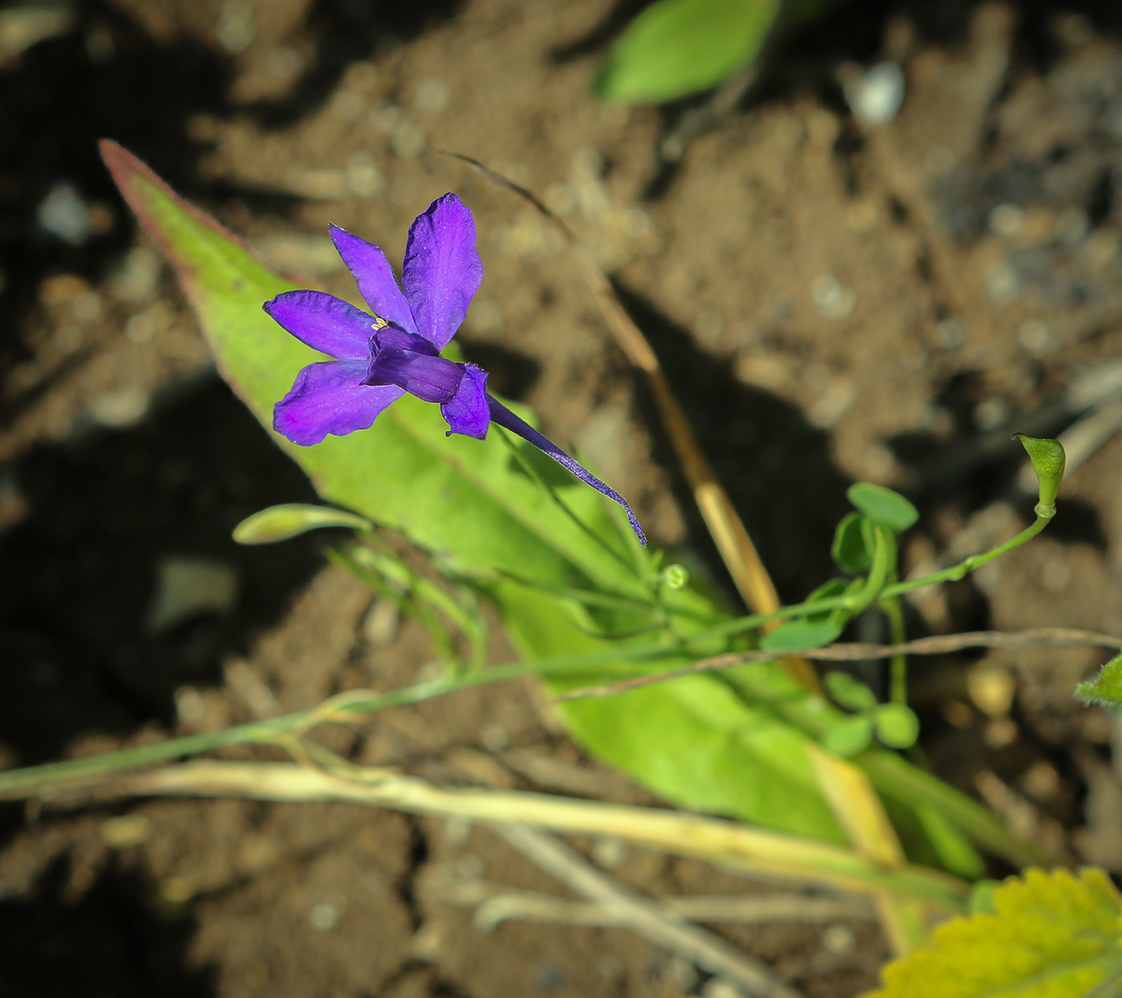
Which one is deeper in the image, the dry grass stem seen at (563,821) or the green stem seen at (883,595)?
dry grass stem
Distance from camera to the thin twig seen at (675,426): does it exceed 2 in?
yes
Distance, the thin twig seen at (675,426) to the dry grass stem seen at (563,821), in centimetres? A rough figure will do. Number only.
3
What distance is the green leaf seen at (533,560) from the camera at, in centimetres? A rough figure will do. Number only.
9
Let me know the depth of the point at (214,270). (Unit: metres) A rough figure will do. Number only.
0.09
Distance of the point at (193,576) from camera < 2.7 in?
no
